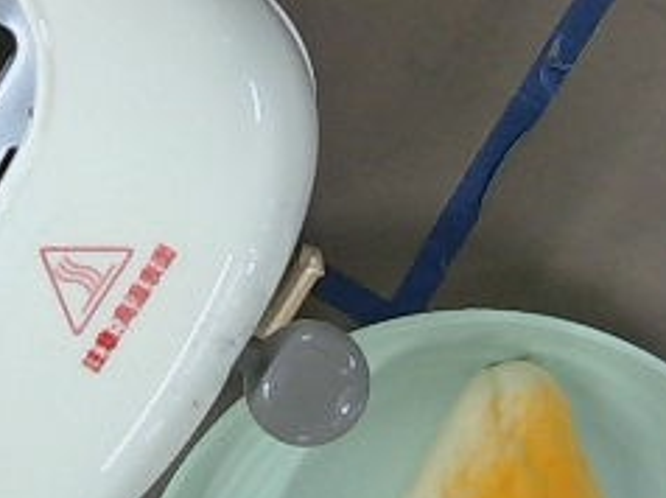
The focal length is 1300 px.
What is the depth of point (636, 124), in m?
0.378
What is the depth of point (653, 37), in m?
0.376
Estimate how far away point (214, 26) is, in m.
0.219
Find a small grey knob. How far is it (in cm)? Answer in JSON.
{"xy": [306, 370], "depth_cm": 24.6}
